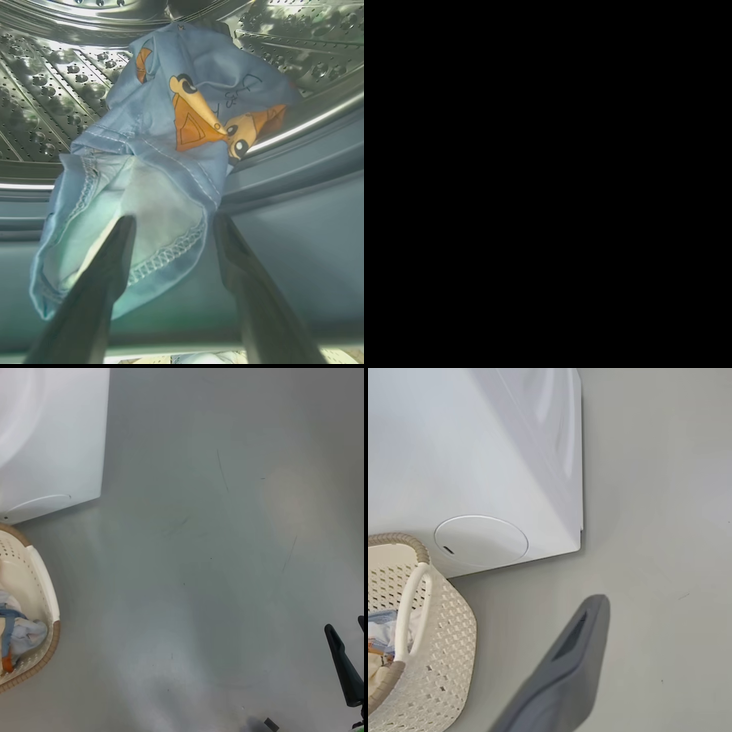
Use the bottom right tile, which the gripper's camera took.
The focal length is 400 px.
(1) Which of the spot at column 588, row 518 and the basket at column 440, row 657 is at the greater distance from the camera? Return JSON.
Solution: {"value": "spot at column 588, row 518"}
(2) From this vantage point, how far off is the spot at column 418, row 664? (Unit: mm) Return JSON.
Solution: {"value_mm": 433}
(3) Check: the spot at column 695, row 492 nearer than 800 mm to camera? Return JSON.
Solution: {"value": true}
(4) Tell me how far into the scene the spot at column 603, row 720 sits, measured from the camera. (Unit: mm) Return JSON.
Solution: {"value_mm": 432}
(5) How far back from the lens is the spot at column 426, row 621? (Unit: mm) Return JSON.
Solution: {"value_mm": 446}
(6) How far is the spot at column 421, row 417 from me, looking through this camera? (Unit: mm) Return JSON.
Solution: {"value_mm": 402}
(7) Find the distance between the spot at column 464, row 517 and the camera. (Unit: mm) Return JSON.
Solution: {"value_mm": 516}
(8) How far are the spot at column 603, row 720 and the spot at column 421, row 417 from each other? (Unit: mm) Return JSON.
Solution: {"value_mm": 346}
